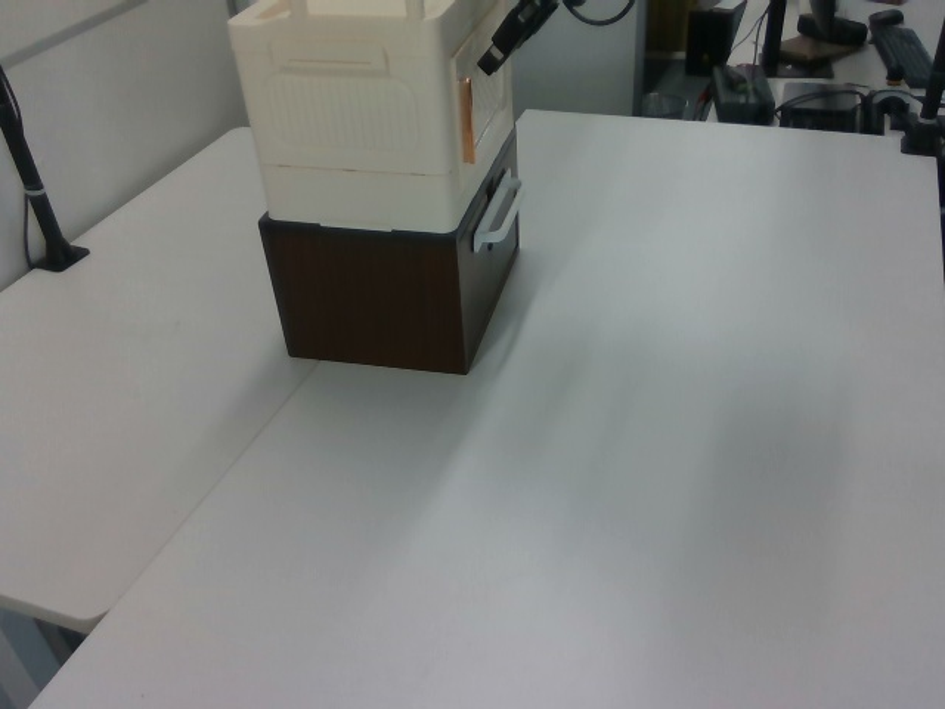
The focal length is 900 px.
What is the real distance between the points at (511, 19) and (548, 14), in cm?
5.3
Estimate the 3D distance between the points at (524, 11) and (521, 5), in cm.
3.7
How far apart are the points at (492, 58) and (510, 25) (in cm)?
6.4
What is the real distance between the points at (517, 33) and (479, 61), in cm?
8.5
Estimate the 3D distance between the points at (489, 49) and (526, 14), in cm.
8.3
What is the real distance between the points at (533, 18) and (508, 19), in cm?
3.4
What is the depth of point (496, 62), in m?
1.060
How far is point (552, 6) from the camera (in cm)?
103.2
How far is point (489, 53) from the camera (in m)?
1.051
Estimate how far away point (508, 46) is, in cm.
101.6
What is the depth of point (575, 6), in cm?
99.8
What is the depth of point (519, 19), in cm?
97.9
